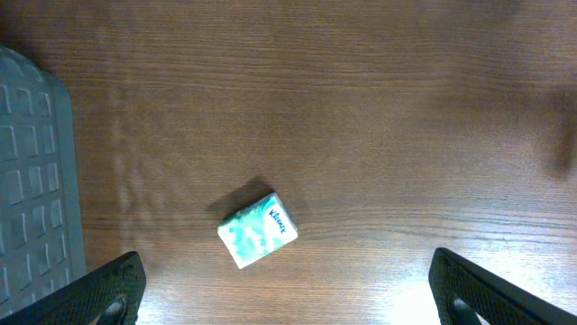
**left or right to line up w/ the green tissue pack?**
Left

**Along the approach direction, how far must the gripper still advance to reach the green tissue pack? Report lengths in centimetres.**
About 17.8 cm

